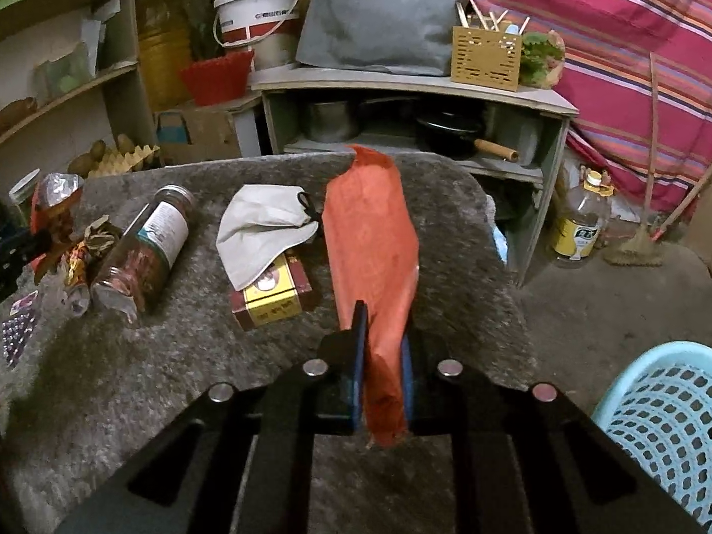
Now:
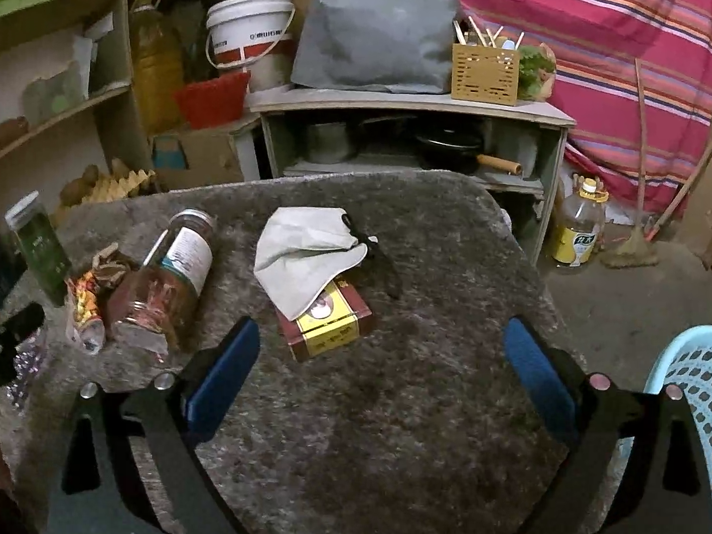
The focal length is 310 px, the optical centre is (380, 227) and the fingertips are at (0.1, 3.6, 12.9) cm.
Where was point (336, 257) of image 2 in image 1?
[287, 233]
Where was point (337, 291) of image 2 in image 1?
[285, 266]
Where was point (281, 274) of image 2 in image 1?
[237, 247]
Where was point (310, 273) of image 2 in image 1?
[262, 247]
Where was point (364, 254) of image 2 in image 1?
[313, 232]
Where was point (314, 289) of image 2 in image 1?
[263, 263]
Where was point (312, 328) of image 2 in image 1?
[256, 299]
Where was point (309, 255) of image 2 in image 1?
[263, 231]
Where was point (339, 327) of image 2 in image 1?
[280, 300]
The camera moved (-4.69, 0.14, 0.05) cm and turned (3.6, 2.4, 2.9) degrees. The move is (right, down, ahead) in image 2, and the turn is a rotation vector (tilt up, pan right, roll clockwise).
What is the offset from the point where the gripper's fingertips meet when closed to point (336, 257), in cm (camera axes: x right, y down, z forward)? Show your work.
Same point in image 1: (287, 233)
Lens distortion: small
Without the rotation = (287, 233) rotated by (-3.6, -2.4, -2.9) degrees = (273, 258)
Disparity in x = 273 - 336 = -63 px
Pixels from centre = 273 - 380 = -107 px
Depth = (focal length · move right - pixels from centre · move ahead) / disparity = (310 · (-4.69) - (-107) · 0.05) / (-63) = (-1453.9 - (-5.35)) / (-63) = -1448.55 / (-63) = 23.0 cm
Right of the camera = (x - centre x) · depth / focal length = (336 - 380) · 23.0 / 310 = -3.3 cm
Down from the camera = (y - centre y) · depth / focal length = (257 - 227) · 23.0 / 310 = 2.2 cm
From the fingertips = (right, down, depth) - fingertips = (-3.3, 2.2, 23.0) - (0.1, 3.6, 12.9) = (-3.4, -1.4, 10.1) cm
If I closed now, would that point be between the fingertips? no
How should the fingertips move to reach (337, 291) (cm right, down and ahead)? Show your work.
Same point in image 1: (285, 266)
Lens distortion: small
Without the rotation = (285, 266) rotated by (-3.6, -2.4, -2.9) degrees = (272, 292)
Disparity in x = 272 - 337 = -65 px
Pixels from centre = 272 - 380 = -108 px
Depth = (focal length · move right - pixels from centre · move ahead) / disparity = (310 · (-4.69) - (-108) · 0.05) / (-65) = (-1453.9 - (-5.4)) / (-65) = -1448.5 / (-65) = 22.3 cm
Right of the camera ≈ -3.2 cm
Down from the camera ≈ 4.7 cm
From the fingertips = (right, down, depth) - fingertips = (-3.2, 4.7, 22.3) - (0.1, 3.6, 12.9) = (-3.3, 1.1, 9.4) cm
If I closed now, would that point be between the fingertips? no
